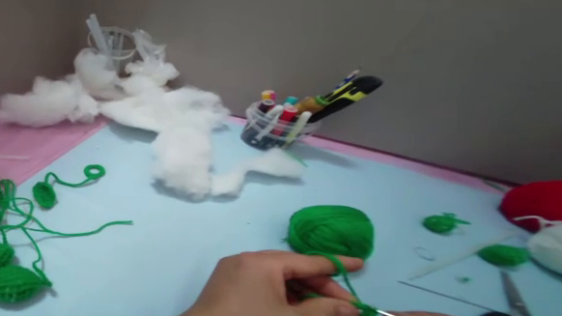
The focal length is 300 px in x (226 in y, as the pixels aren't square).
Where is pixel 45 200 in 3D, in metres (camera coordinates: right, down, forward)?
(-0.220, 0.057, 0.247)

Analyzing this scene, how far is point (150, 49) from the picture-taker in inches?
18.11

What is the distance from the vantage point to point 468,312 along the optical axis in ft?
1.23

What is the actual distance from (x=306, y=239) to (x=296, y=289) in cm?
8.7

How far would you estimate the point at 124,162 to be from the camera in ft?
1.17

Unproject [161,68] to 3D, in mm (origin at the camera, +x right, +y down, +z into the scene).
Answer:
(-170, -193, 476)

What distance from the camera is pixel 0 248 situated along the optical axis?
16.7 cm

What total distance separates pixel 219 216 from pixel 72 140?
23.9cm

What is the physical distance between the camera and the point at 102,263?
228 mm

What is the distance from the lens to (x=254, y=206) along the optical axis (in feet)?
1.27

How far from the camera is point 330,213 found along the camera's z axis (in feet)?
1.11

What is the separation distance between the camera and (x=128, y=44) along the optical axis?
0.49 m

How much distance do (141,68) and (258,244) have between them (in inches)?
14.83

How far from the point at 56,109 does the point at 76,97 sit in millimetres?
38

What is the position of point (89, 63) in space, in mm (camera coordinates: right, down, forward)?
(-248, -190, 385)

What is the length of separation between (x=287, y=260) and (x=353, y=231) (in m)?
0.12

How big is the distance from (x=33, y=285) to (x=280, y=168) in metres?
0.34

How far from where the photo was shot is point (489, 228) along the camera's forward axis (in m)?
0.53
